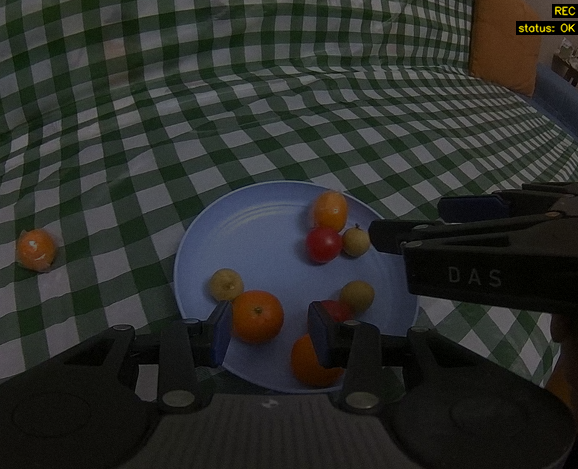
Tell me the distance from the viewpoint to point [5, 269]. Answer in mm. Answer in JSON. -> {"answer_mm": 211}
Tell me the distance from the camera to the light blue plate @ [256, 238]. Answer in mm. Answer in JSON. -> {"answer_mm": 282}
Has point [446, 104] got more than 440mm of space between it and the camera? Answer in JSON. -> {"answer": true}
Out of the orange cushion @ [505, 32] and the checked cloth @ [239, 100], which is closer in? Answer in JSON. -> {"answer": "checked cloth"}
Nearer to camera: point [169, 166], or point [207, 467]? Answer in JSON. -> {"answer": "point [207, 467]"}
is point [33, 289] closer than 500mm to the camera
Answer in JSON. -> {"answer": true}
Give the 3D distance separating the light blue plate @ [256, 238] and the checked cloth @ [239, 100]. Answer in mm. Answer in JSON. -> {"answer_mm": 260}
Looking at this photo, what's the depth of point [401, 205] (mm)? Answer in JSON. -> {"answer_mm": 351}
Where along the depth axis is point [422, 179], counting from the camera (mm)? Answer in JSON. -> {"answer_mm": 392}
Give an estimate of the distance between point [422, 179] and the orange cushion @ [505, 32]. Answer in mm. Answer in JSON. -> {"answer_mm": 895}
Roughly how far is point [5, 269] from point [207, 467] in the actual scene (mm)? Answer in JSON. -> {"answer_mm": 316}
